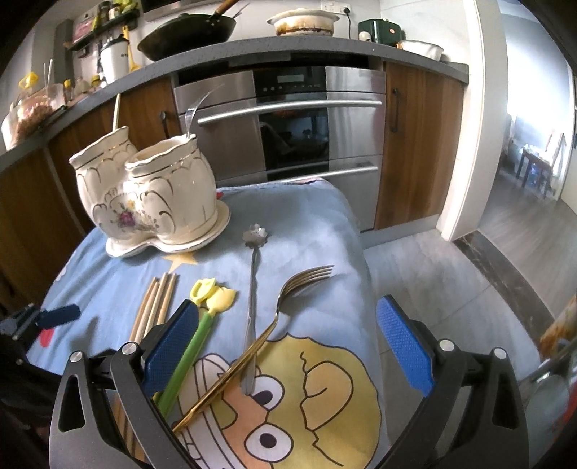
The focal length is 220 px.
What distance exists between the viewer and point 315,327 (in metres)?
0.154

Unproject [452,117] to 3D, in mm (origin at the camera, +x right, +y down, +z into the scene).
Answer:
(655, -484, 608)

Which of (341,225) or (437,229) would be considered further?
(437,229)

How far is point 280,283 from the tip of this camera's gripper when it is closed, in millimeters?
62

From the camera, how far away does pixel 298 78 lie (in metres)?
0.463

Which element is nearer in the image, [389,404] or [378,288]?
[389,404]

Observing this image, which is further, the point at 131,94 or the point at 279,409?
the point at 131,94

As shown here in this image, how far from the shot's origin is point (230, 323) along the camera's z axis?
0.164m

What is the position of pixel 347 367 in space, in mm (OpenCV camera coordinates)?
(38, 85, 126)

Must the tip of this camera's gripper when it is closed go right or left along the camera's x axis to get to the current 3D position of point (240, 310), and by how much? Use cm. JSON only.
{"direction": "left", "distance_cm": 4.1}

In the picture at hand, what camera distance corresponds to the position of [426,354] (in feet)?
0.198

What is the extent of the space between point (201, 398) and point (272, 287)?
11.0 cm

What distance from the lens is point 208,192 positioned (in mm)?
208

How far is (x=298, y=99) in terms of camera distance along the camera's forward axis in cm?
49.9

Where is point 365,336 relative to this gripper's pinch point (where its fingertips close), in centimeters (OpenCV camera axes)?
(5.4, 3.5, 1.4)

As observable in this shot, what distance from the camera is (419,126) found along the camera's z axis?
2.013ft

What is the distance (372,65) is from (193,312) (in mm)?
758

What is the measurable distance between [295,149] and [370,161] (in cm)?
26.0

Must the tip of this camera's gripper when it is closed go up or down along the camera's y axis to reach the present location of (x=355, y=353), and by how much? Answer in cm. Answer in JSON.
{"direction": "down", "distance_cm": 4.2}

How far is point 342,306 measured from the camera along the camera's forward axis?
0.544ft

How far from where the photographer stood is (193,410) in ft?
0.347

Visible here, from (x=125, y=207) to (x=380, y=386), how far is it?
27.2 cm

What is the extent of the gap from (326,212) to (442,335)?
68.6cm

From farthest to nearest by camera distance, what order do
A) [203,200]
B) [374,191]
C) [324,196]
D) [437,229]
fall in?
[437,229] > [374,191] > [324,196] > [203,200]

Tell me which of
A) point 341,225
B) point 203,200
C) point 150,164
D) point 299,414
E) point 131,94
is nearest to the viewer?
point 299,414

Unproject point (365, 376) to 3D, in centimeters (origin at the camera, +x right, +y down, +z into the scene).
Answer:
(5.0, 9.1, 11.9)

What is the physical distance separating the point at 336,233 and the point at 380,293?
641 mm
